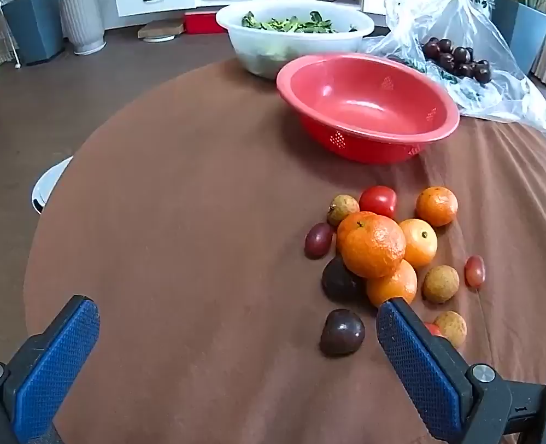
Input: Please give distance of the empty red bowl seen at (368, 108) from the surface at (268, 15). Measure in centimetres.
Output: 27.2
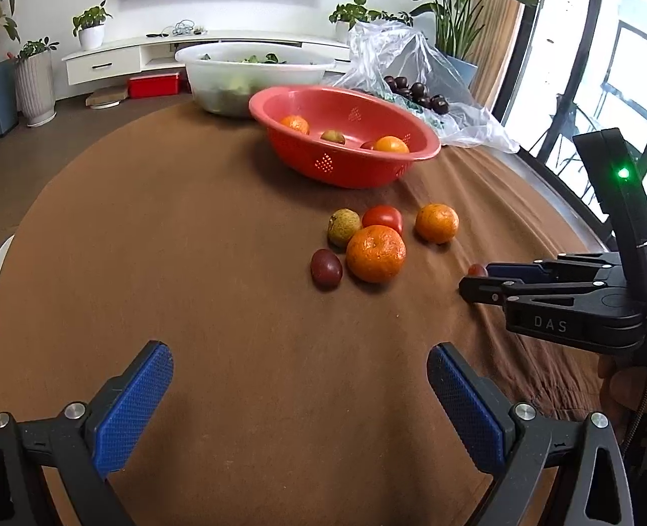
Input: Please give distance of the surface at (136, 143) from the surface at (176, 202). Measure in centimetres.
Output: 14.0
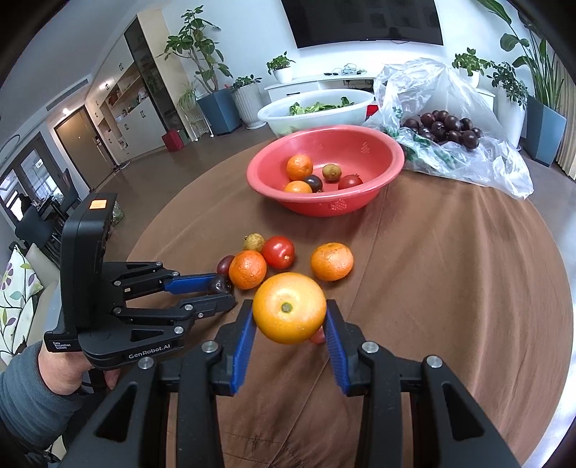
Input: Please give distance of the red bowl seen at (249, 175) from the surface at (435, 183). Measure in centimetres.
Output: 24.9
